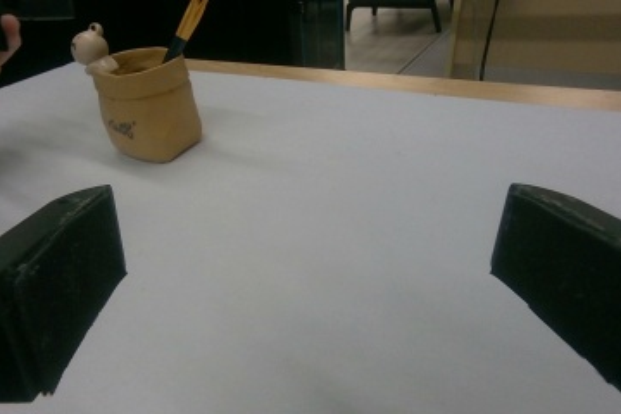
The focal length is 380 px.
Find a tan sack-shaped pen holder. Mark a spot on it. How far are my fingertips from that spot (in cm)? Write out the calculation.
Where the fingertips would meet: at (310, 228), depth ≈ 11.2 cm
Tan sack-shaped pen holder: at (150, 116), depth ≈ 29.4 cm
Forward = object depth − fingertip depth = 29.4 − 11.2 = 18.2 cm
Right of the fingertips ≈ -11.1 cm
Down from the fingertips ≈ -7.7 cm
Total distance = √(forward² + right² + down²) = √(18.2² + (-11.1)² + (-7.7)²) = 22.7 cm
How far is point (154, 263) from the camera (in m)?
0.223
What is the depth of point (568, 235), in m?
0.065
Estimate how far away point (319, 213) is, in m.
0.241
